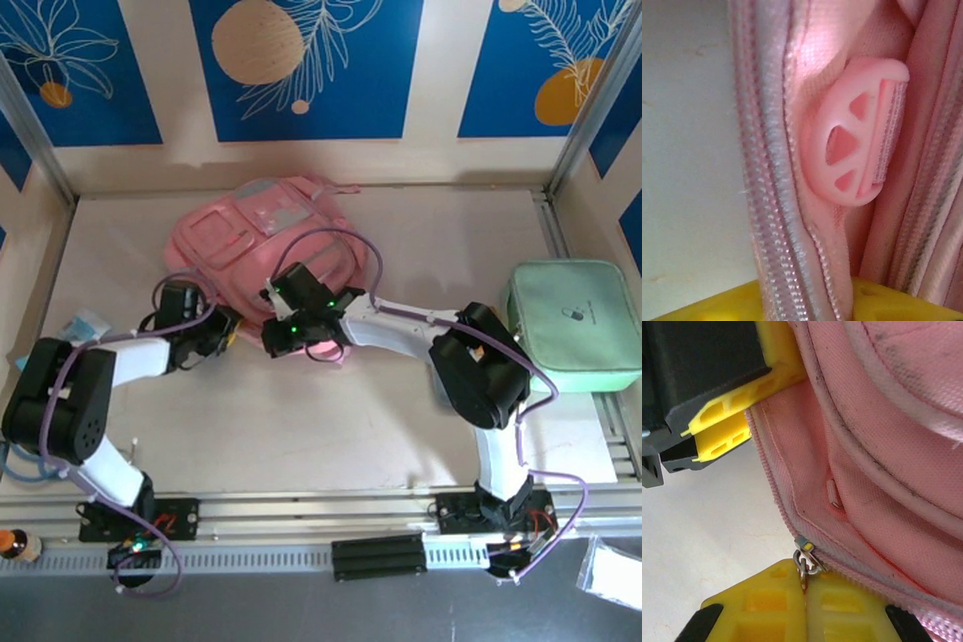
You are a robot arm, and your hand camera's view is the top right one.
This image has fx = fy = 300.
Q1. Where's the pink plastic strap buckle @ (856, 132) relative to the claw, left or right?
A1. right

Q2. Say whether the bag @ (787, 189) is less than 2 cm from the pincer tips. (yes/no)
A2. no

